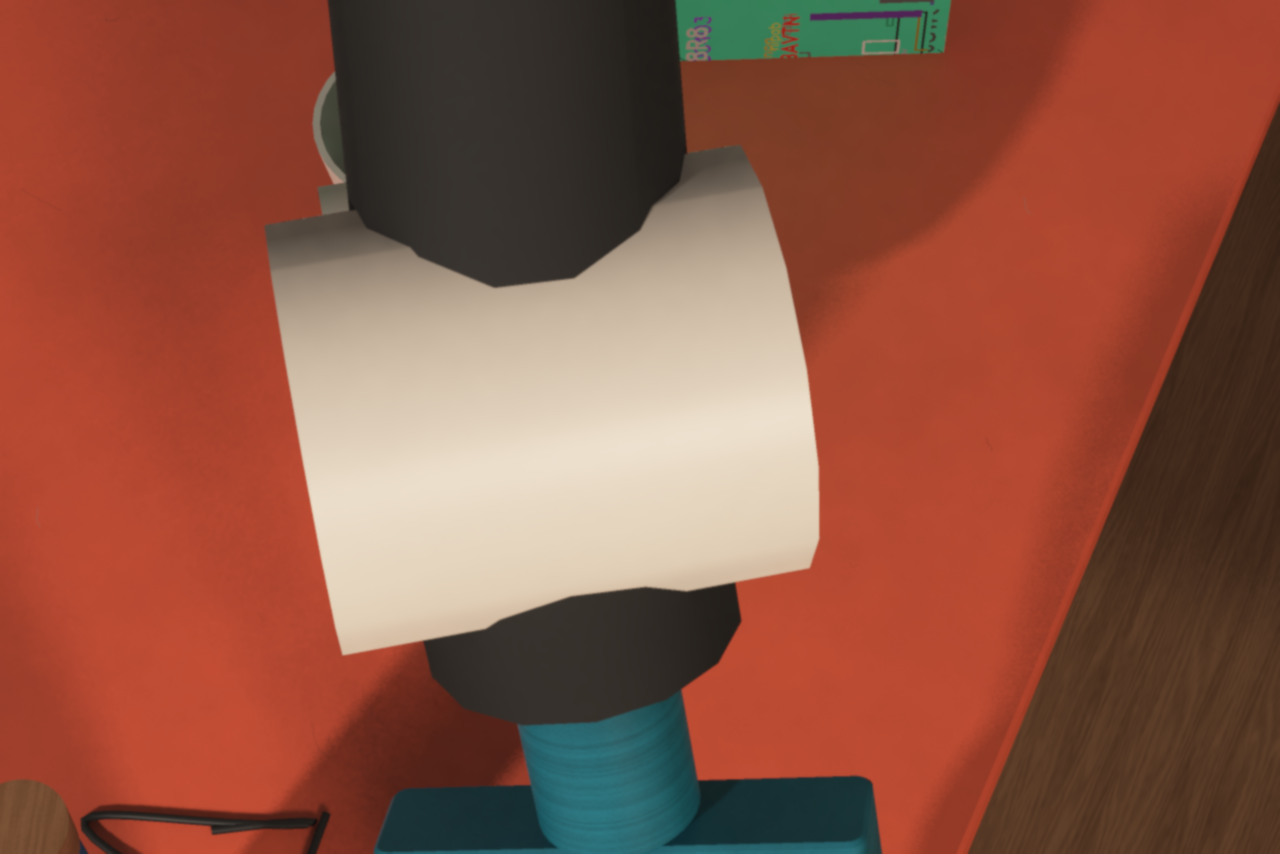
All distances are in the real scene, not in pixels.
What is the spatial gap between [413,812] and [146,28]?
1.943 feet

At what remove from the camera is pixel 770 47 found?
120.0cm

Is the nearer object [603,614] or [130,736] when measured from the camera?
[603,614]

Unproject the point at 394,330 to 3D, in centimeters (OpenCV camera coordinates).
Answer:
(-5.5, -2.2, 59.7)

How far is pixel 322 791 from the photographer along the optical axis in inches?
39.93

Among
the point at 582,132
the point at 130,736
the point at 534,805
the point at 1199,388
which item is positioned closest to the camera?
the point at 582,132

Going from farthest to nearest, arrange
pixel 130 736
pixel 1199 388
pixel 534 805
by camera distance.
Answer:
pixel 1199 388 → pixel 130 736 → pixel 534 805

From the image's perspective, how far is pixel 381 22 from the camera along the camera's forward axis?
1.973ft

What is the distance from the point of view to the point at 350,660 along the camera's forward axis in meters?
1.04

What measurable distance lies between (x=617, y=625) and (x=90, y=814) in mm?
432

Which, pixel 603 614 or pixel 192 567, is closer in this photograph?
pixel 603 614

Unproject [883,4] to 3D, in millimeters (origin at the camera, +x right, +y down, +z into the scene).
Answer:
(108, -188, 1178)

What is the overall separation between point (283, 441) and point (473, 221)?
20.15 inches

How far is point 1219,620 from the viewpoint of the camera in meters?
1.78

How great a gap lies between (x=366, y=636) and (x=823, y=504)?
475 millimetres

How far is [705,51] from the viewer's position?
1.20 m

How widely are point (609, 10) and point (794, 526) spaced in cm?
12.8

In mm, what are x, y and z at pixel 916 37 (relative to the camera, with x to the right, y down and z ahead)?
(125, -176, 1197)

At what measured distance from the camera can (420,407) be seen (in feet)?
1.95

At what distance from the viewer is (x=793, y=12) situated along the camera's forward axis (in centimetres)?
118.0

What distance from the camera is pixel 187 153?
3.872 ft

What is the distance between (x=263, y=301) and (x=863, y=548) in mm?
280
